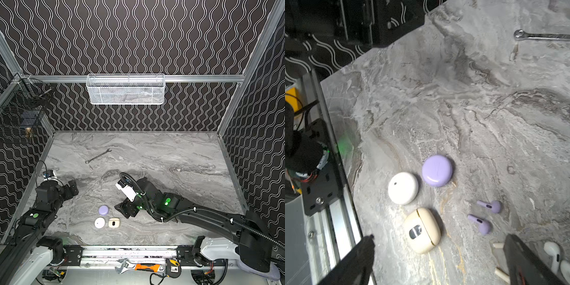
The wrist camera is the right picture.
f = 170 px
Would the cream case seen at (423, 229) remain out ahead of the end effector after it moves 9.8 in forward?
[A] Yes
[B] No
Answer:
[B]
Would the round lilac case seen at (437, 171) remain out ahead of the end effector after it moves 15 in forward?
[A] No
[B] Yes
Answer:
[A]
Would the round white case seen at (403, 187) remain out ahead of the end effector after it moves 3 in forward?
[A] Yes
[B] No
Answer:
[A]
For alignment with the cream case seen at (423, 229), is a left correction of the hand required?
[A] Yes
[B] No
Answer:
[A]
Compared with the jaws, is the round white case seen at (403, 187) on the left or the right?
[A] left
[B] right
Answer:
[A]
